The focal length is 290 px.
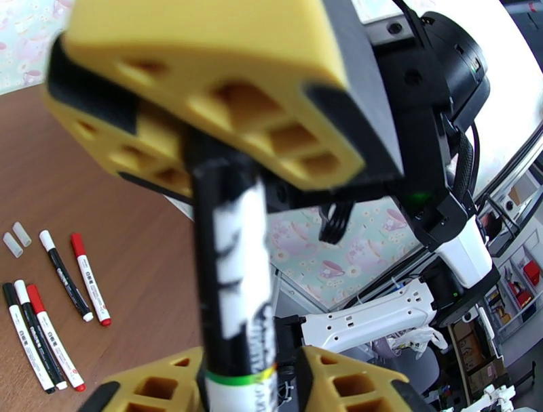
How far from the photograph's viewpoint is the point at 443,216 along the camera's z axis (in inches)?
6.14

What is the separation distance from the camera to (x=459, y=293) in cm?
29.9

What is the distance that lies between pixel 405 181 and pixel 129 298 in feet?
1.342

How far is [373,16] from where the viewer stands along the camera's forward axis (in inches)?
16.41

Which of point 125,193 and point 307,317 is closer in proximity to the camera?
point 307,317

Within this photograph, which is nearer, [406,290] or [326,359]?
[326,359]

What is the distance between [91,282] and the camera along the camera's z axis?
1.103 feet

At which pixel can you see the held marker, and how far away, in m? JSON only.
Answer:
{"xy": [238, 271], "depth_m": 0.049}

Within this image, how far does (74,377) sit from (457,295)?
19.48 inches

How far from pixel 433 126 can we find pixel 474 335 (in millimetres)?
3108

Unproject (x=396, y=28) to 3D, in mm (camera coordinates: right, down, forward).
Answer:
(48, -65, 72)

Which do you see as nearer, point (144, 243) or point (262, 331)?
point (262, 331)

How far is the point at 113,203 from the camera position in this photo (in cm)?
47.1

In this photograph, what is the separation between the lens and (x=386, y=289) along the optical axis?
653 millimetres

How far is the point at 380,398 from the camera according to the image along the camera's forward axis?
5.3 cm

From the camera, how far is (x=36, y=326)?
0.236m

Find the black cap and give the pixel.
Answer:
[9, 293]

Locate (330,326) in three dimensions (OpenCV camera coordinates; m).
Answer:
(0.097, 0.148, 0.353)

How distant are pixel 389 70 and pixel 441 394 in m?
3.069
